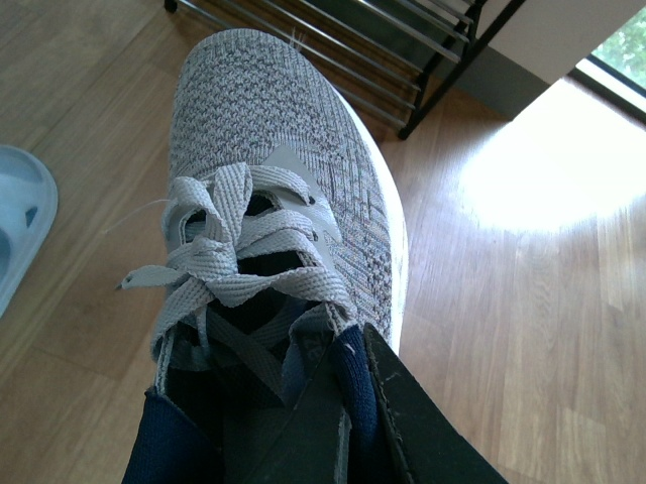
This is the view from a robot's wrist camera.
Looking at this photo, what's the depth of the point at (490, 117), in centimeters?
95.6
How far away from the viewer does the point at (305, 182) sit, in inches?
5.3
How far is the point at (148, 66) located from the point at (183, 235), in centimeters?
67.6
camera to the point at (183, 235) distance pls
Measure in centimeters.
10.5
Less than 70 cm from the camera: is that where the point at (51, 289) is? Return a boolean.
True
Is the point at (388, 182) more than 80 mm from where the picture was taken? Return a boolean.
True
